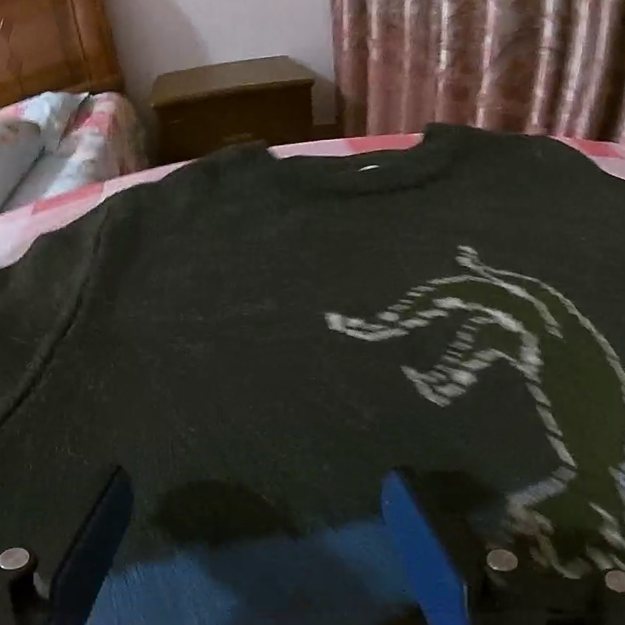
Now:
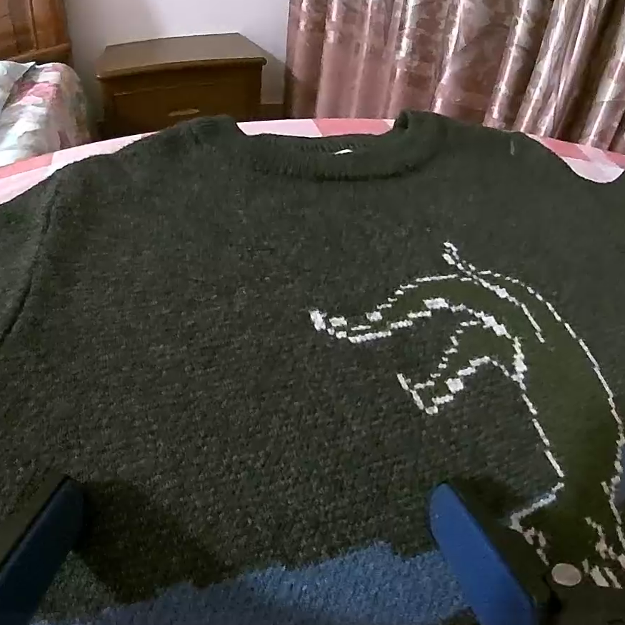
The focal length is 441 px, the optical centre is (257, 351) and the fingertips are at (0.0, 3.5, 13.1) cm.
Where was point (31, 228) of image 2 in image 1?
[84, 249]
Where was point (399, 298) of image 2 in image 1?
[415, 300]
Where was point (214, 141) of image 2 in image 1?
[248, 165]
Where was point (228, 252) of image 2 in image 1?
[258, 264]
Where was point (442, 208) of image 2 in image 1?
[462, 214]
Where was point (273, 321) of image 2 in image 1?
[294, 323]
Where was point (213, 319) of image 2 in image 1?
[241, 323]
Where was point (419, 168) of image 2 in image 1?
[442, 178]
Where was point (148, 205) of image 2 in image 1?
[188, 225]
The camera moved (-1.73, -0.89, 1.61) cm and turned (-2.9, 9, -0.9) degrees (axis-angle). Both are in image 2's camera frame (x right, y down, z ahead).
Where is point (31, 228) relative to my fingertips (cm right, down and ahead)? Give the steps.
In image 1: (84, 249)
Lens distortion: too large to triangulate
Estimated depth ≈ 17.7 cm
Right of the camera ≈ -10.3 cm
Down from the camera ≈ -5.6 cm
Offset = (right, down, depth) - fingertips = (-10.3, -5.6, 17.7) - (0.0, 3.5, 13.1) = (-10.3, -9.1, 4.6) cm
Between the fingers? no
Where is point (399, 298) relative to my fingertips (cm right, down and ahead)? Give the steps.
In image 1: (415, 300)
Lens distortion: small
Without the rotation = (415, 300) rotated by (2.9, -9, 0.9) degrees = (342, 282)
Parallax in x = 342 - 399 = -57 px
Pixels from centre = 342 - 257 = 85 px
Depth = (focal length * move right - pixels from centre * move ahead) / parallax = (441 * (-1.73) - 85 * 1.61) / (-57) = (-762.93 - 136.85) / (-57) = -899.78 / (-57) = 15.8 cm
Right of the camera ≈ 5.3 cm
Down from the camera ≈ -2.0 cm
Offset = (right, down, depth) - fingertips = (5.3, -2.0, 15.8) - (0.0, 3.5, 13.1) = (5.3, -5.5, 2.7) cm
Between the fingers? no
